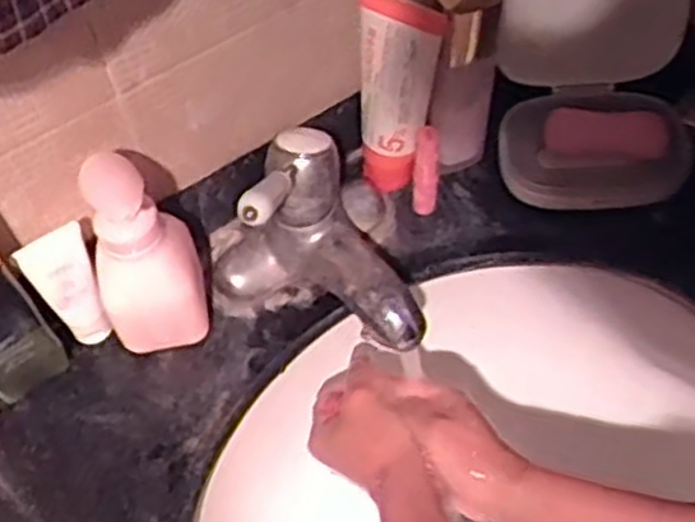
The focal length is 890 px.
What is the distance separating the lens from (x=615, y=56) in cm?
67.4

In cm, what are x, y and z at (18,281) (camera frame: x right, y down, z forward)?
(-19.3, 1.2, 51.7)

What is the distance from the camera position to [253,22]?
1.714ft

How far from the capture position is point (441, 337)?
675 millimetres

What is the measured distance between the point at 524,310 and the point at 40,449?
34.9 centimetres

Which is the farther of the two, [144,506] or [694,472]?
[694,472]

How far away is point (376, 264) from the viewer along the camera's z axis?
0.56 metres

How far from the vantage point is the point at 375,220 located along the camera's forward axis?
634 mm

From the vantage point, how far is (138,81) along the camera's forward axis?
1.633 ft

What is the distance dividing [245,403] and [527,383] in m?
0.23

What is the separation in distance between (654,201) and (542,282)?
0.321 feet

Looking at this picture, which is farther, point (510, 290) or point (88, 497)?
point (510, 290)

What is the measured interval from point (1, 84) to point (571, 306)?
0.41 m

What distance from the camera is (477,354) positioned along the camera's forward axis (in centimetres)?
68.2

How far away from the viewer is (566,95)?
653 millimetres

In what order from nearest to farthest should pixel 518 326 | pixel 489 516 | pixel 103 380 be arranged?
1. pixel 489 516
2. pixel 103 380
3. pixel 518 326

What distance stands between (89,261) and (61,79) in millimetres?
126

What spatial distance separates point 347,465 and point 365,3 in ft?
0.94

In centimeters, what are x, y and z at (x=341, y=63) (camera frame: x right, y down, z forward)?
(-0.4, -13.2, 59.1)

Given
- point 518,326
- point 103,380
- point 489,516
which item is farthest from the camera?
point 518,326

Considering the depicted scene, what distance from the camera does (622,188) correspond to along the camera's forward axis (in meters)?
0.64

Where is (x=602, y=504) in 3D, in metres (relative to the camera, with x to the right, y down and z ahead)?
(0.145, 0.139, 0.513)

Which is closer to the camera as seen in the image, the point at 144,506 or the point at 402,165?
the point at 144,506
